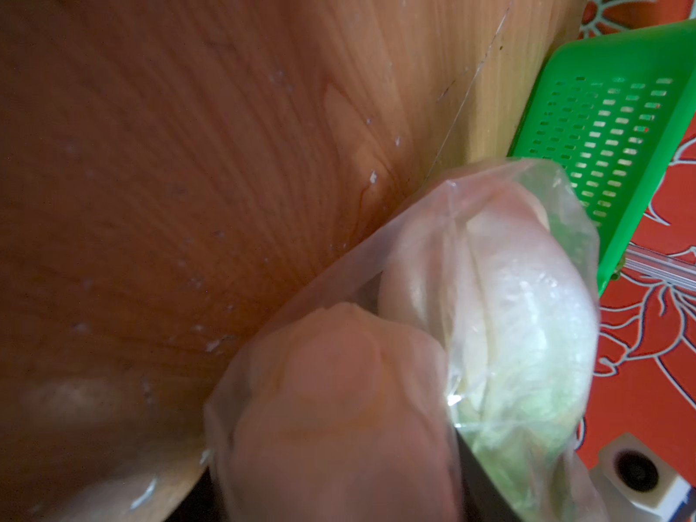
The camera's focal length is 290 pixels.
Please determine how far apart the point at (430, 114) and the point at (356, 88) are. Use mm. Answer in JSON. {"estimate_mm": 55}
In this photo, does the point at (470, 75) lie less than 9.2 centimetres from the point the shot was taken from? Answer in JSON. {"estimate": false}
